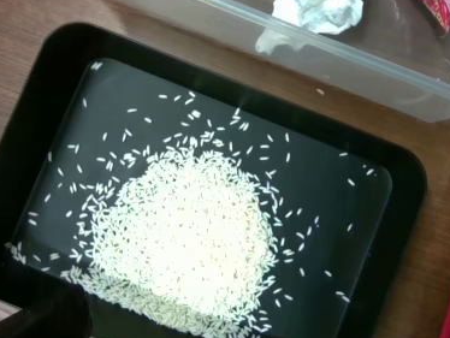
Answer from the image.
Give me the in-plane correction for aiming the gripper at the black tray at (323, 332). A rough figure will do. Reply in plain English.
Getting the TCP in line with the black tray at (323, 332) takes 30 mm right and 161 mm down.
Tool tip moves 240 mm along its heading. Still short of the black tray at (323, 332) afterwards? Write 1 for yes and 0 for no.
0
